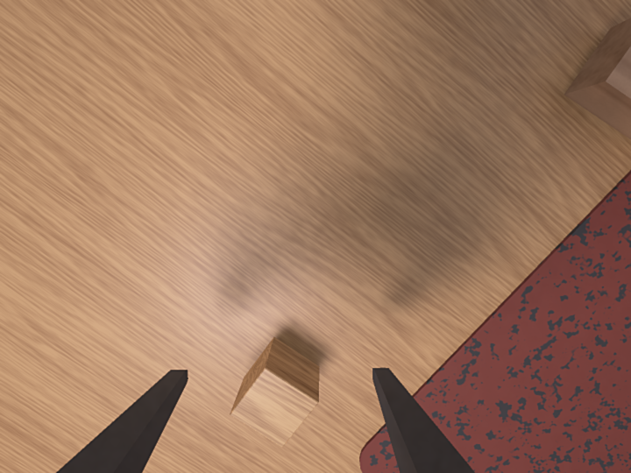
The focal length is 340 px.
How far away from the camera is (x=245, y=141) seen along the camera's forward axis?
17.1cm

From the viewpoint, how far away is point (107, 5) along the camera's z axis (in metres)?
0.160

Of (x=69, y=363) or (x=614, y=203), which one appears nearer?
(x=614, y=203)

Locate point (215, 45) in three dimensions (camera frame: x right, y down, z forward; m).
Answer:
(-0.048, -0.091, 0.162)

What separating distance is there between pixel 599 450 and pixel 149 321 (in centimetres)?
27.0

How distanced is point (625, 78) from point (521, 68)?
0.131 ft

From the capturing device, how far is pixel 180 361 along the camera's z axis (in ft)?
0.637

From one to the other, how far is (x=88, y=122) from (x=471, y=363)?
0.239m

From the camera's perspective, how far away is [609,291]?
0.179 m

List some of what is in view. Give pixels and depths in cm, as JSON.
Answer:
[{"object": "cube", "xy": [278, 392], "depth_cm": 16.2}]

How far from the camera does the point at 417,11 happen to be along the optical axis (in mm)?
158

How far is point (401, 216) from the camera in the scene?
0.176 metres

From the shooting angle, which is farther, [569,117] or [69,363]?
[69,363]

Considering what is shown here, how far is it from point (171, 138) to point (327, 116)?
7.9 cm

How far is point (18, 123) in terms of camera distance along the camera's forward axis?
17.1cm

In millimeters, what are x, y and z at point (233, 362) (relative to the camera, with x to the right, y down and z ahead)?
(-47, 72, 194)

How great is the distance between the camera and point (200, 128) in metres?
0.170
